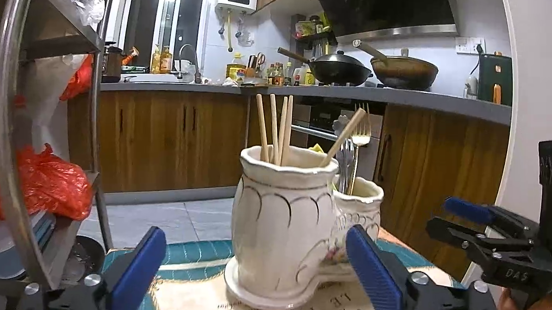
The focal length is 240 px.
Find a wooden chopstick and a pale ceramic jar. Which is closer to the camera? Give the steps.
Wooden chopstick: at (334, 149), depth ~ 19.8 cm
Pale ceramic jar: at (284, 207), depth ~ 17.6 cm
Compare the depths: 17.6 < 19.8
Closer to the camera: pale ceramic jar
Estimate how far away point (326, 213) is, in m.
0.189
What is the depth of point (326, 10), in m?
1.314
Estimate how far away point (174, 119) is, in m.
1.428
